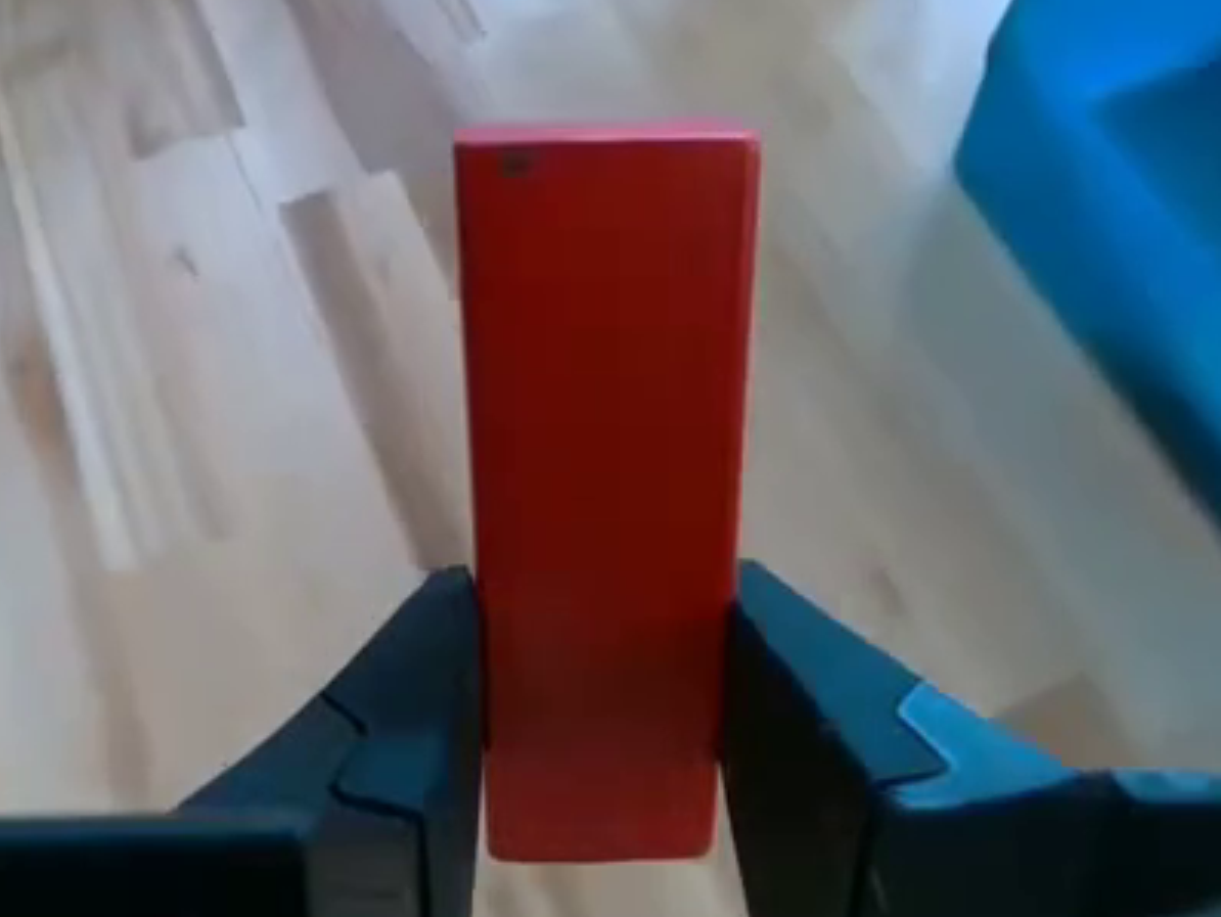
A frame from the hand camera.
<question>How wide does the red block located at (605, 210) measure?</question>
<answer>The red block located at (605, 210): about 2.3 cm.</answer>
